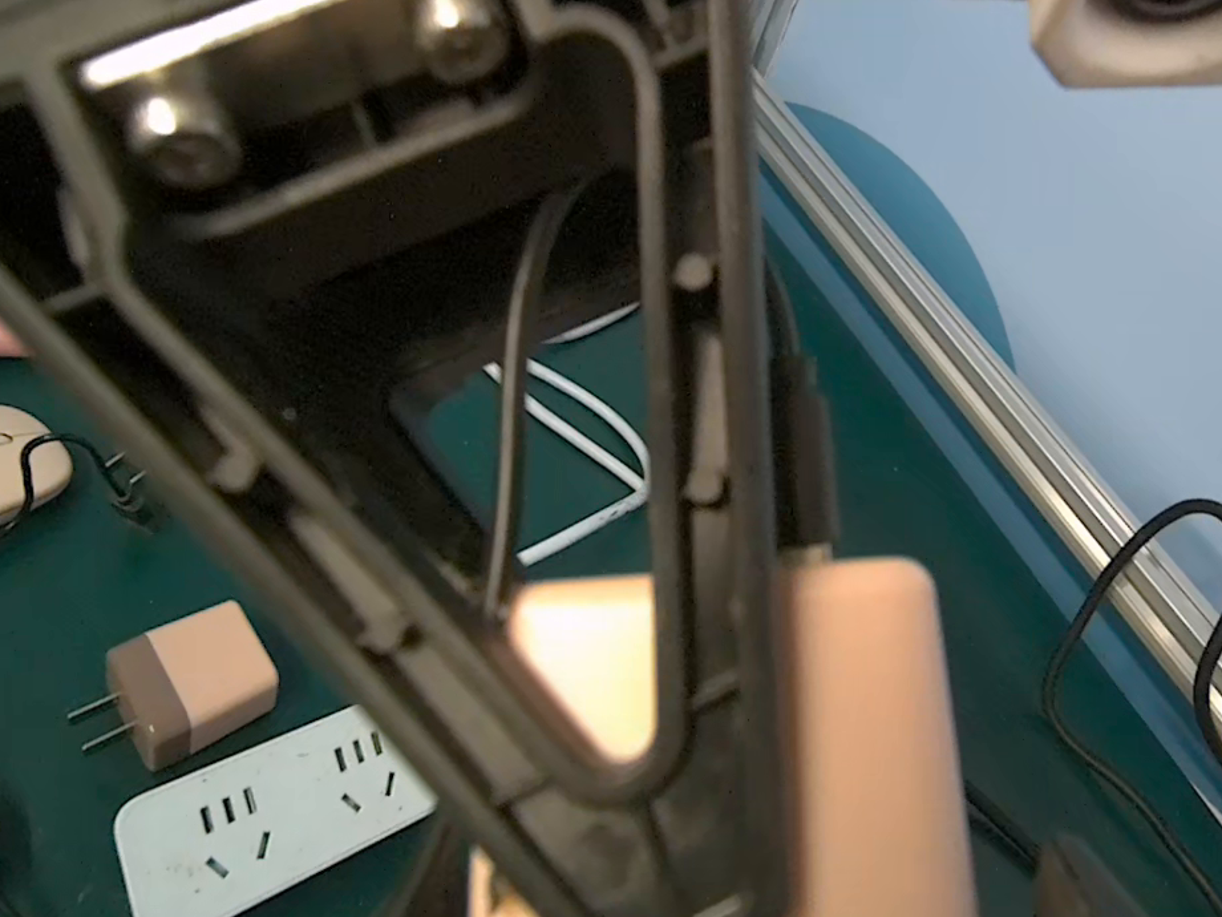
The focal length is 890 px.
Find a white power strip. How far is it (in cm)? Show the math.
Pixel: (243, 828)
Endpoints: (230, 758), (295, 884)
Span in pixels = √((295 − 230)² + (884 − 758)²) = 142 px
Real span ≈ 4.6 cm
Distance = focal length × real span ÷ span in pixels = 890 × 4.6 ÷ 142 = 28.8 cm
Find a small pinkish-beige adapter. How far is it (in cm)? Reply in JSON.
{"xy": [190, 678], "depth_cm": 33.6}
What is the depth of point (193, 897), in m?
0.29
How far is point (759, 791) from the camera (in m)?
0.07
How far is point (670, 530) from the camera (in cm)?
7.6
